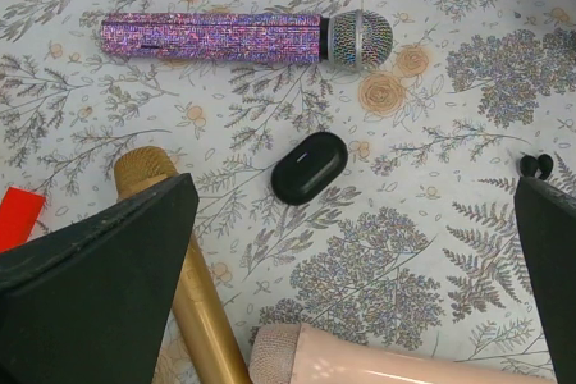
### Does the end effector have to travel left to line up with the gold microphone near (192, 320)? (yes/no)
Yes.

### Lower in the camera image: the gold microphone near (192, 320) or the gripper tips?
The gold microphone near (192, 320).

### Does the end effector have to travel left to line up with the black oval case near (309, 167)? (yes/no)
Yes.

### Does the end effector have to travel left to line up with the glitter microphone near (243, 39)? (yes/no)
Yes.

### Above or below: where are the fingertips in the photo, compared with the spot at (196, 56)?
Below.

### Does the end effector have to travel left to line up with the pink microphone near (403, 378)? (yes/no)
No.

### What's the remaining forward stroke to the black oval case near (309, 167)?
16.2 centimetres.

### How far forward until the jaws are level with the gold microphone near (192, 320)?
5.5 centimetres.

